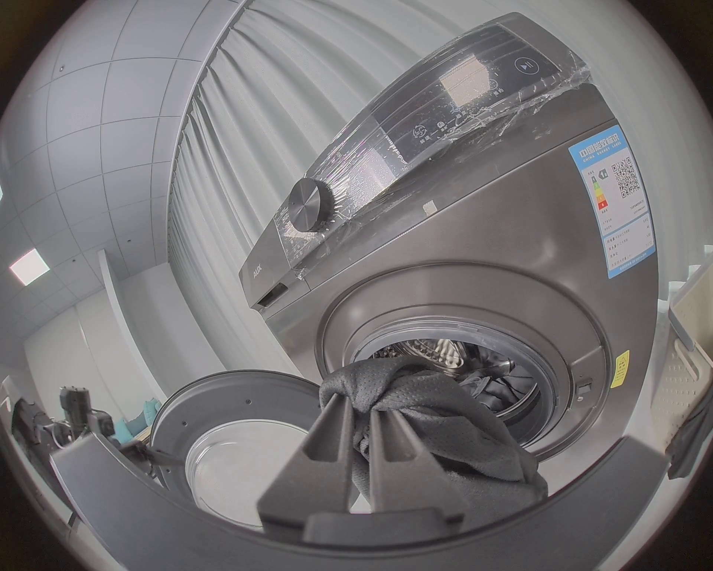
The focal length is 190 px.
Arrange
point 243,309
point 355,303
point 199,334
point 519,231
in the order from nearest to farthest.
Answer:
point 519,231 → point 355,303 → point 243,309 → point 199,334

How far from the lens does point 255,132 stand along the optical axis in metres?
0.85

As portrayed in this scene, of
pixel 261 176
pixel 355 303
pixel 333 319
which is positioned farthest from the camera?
pixel 261 176

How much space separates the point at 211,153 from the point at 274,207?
92.5cm

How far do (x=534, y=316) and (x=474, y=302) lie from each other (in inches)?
2.42

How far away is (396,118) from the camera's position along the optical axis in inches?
5.13

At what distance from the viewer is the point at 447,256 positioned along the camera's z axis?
160 mm

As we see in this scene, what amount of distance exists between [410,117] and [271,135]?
3.482ft

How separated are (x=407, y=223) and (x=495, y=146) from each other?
95mm

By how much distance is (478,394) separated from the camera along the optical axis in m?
0.37

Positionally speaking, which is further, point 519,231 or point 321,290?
point 321,290

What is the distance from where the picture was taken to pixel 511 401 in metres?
0.31

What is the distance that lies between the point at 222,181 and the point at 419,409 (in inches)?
64.73

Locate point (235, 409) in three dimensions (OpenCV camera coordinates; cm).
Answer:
(-20.7, 21.2, 26.0)

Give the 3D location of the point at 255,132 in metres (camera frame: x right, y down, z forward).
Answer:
(-0.579, -0.872, 0.842)

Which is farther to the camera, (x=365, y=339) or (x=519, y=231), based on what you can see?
(x=365, y=339)

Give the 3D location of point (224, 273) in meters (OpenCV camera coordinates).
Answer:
(-1.196, -0.107, 1.526)

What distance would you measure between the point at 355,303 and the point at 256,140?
1187 mm

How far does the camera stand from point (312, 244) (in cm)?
22.1

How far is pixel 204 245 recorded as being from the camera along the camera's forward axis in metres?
1.61

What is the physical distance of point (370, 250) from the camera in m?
0.20

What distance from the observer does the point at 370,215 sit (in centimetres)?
17.6

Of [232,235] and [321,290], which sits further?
[232,235]
